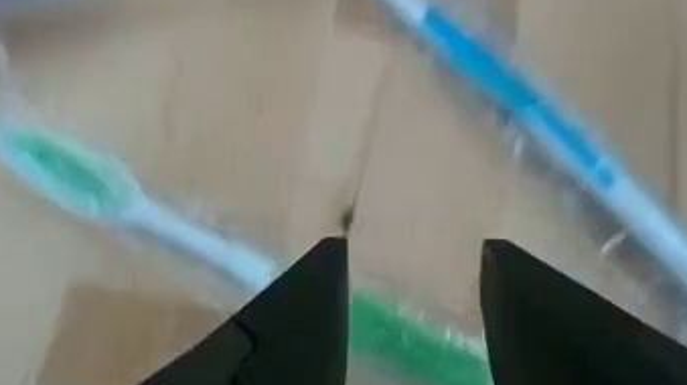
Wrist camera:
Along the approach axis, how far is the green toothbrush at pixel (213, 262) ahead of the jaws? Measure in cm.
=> 3.1 cm or so.
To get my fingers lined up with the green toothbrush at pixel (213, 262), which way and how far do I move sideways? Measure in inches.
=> It comes to 1.6 in left.
